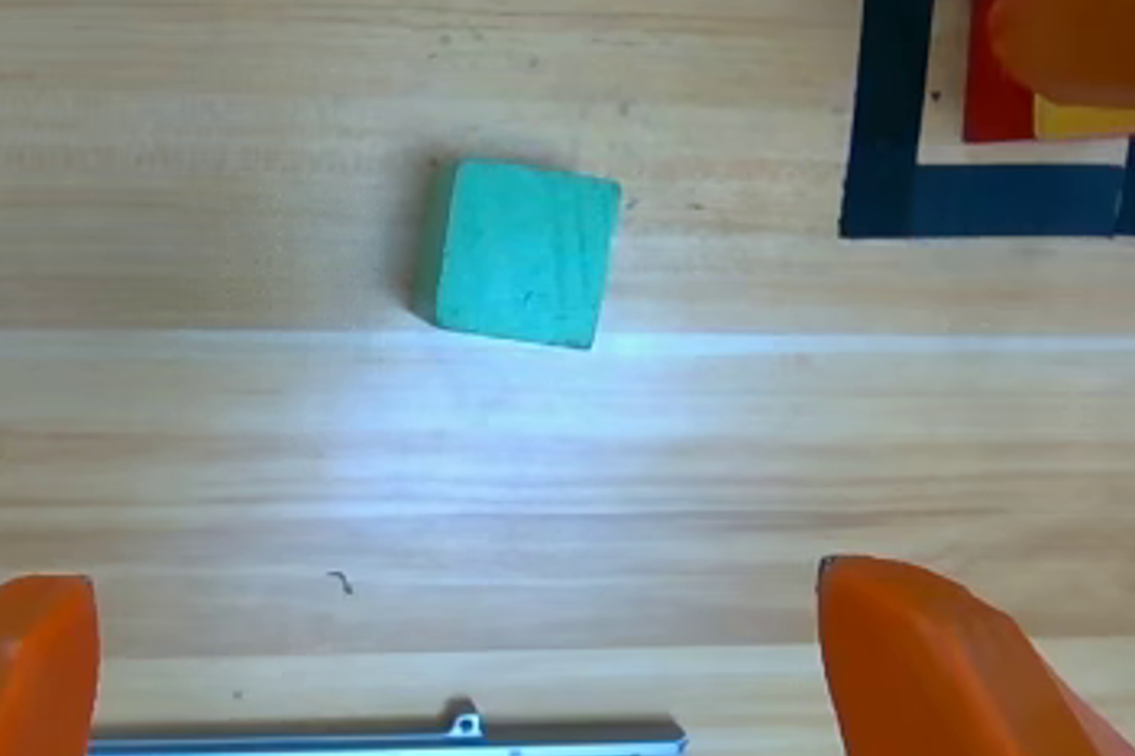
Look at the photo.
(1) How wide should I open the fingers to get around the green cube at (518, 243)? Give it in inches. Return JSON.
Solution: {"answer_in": 2}
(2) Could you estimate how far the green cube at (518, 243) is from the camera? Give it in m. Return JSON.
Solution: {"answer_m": 0.30}
